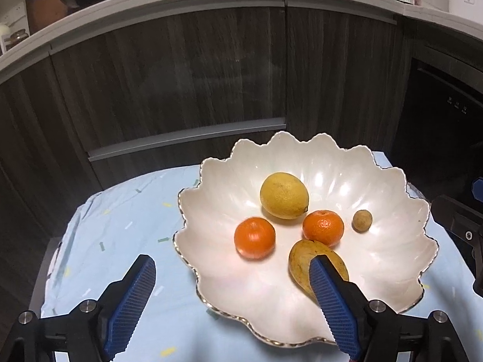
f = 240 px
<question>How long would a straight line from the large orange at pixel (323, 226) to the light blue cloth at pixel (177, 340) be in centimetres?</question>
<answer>19.2</answer>
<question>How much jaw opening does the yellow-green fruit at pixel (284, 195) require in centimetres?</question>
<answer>5.8</answer>
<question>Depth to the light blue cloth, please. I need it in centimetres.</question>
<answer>20.1</answer>
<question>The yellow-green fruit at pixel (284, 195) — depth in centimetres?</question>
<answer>26.6</answer>
